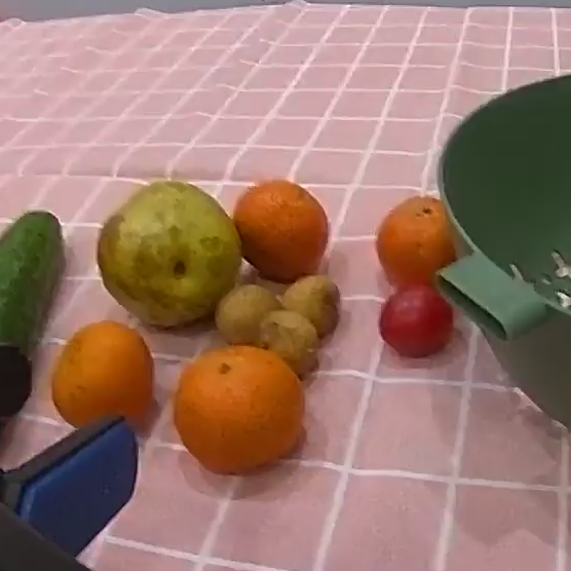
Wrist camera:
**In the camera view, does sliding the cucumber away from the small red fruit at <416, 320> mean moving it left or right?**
Left

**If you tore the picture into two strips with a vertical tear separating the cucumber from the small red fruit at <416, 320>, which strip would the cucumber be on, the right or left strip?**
Left

